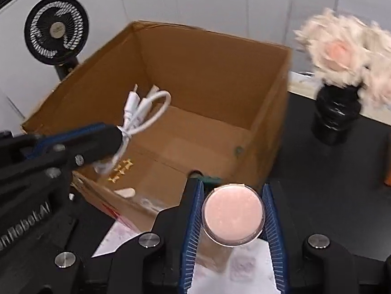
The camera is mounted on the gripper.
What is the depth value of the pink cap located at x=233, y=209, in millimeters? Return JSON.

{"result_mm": 91}

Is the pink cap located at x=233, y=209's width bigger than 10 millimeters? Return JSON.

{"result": true}

